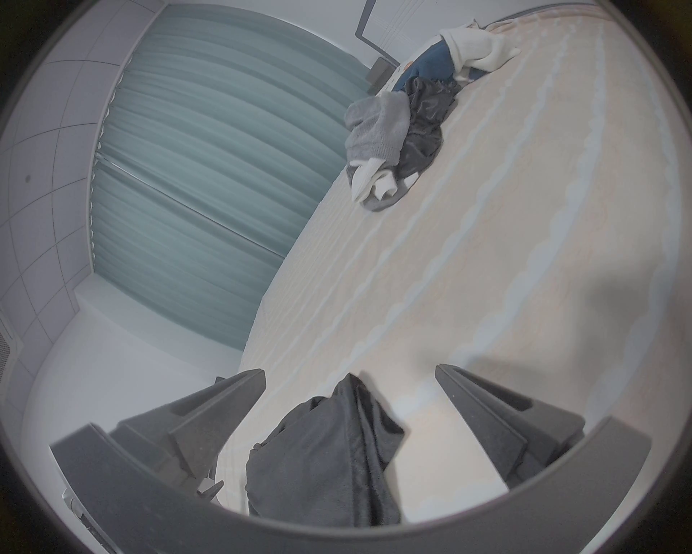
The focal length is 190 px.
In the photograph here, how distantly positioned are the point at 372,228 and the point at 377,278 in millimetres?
113

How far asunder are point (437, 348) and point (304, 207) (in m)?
1.53

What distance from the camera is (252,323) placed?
207.1 centimetres

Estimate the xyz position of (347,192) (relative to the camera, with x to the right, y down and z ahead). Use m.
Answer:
(0.006, -0.288, 0.603)

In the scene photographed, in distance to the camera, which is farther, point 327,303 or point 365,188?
point 327,303

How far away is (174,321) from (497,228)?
9.831 ft

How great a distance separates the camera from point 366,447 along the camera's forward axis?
0.11m

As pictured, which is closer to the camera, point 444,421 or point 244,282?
point 444,421

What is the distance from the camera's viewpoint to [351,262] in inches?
12.38

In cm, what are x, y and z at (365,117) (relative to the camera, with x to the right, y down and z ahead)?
(3.3, -26.8, 25.3)

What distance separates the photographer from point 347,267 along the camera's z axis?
0.32 m

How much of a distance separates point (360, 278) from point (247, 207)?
1519 millimetres

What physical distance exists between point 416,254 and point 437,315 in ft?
0.25

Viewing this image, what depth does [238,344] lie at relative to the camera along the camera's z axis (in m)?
2.24

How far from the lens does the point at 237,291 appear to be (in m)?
1.80

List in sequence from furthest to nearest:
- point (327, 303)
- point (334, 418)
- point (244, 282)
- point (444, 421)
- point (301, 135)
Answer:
point (244, 282), point (301, 135), point (327, 303), point (334, 418), point (444, 421)

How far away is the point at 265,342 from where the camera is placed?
62.9cm

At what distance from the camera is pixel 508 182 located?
11.8 cm

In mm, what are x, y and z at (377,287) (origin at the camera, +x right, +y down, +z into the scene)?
(38, 12, 222)

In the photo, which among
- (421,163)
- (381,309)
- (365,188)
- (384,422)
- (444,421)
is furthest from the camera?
(365,188)

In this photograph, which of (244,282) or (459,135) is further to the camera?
(244,282)

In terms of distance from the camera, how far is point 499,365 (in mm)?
82

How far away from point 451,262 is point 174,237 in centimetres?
216.2
